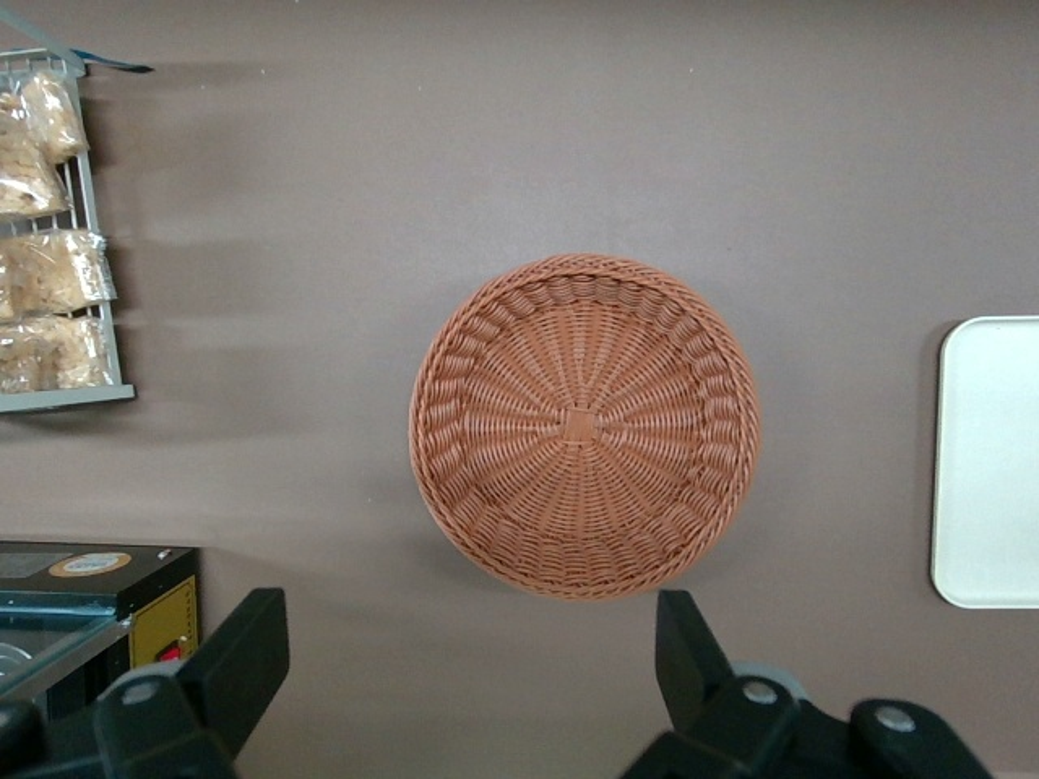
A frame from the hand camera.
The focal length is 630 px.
In reality, the basket is 290 millimeters wide.
The photo places the tray seen at x=986, y=469 at a depth of 566 millimeters.
